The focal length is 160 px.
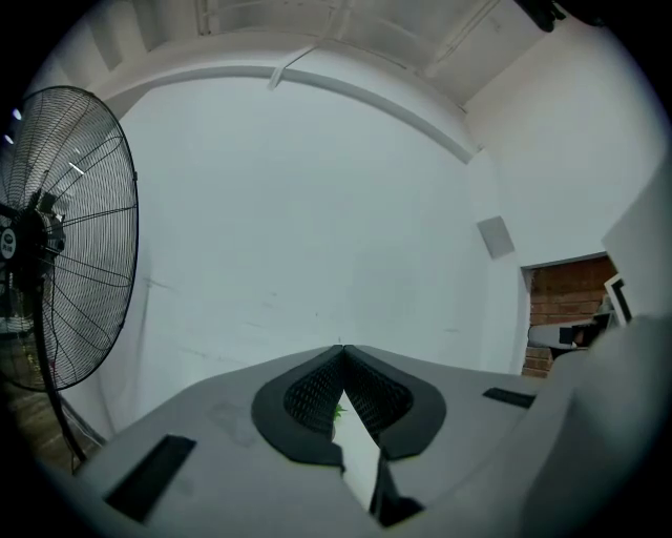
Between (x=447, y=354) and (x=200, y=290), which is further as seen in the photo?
(x=447, y=354)

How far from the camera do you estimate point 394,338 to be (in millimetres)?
450

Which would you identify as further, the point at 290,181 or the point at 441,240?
the point at 441,240

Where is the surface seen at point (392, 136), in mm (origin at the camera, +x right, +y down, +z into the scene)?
(247, -625, 588)

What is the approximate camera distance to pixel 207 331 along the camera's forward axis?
31.6cm

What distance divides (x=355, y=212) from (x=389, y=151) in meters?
0.369

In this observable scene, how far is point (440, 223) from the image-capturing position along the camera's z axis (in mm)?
581

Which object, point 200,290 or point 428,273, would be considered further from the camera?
point 428,273

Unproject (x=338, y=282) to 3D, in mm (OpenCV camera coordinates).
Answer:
(-1, 33, 428)

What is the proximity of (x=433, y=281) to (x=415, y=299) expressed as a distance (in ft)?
0.366

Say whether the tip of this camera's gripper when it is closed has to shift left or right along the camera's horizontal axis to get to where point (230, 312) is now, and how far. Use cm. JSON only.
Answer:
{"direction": "left", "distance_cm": 27.7}

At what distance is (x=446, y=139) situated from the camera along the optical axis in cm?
66.4

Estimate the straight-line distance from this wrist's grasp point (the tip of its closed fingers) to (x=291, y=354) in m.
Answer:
0.320

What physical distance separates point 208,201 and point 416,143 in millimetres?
927

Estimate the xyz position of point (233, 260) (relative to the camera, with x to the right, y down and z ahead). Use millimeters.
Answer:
(-268, -26, 360)

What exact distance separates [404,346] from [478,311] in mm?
465

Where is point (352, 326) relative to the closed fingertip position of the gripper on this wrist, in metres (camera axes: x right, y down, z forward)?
(0.028, 0.101, 0.311)

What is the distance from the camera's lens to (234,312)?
0.345 metres

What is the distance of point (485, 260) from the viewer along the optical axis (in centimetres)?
65.9

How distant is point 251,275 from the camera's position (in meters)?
0.368

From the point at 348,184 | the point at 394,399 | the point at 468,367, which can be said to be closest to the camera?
the point at 394,399

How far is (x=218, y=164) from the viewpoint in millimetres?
371

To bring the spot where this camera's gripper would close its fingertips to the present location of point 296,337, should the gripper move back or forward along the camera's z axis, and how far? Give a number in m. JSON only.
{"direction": "forward", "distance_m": 0.267}

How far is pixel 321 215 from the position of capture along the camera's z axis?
44.1cm

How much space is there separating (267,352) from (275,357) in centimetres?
2.5

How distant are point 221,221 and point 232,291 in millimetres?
194

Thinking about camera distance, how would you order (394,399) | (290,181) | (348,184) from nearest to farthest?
(394,399) < (290,181) < (348,184)
